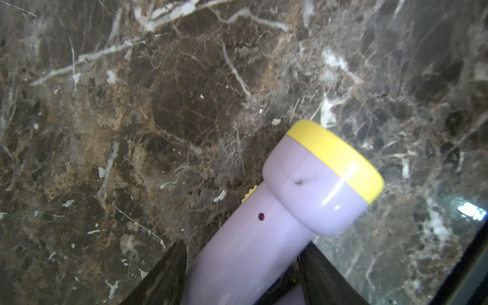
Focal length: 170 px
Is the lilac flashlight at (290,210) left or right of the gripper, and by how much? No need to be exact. 20mm to the right
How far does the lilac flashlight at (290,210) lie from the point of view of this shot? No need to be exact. 70mm
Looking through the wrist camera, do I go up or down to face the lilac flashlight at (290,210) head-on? up
